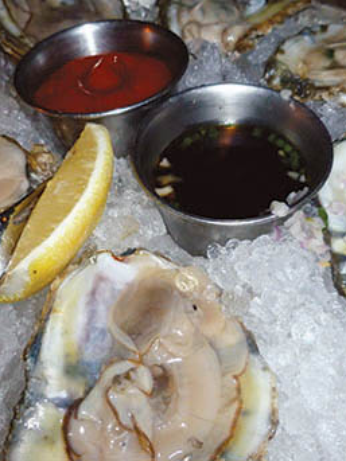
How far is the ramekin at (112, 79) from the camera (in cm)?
21.3
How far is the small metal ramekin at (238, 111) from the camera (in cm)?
19.2
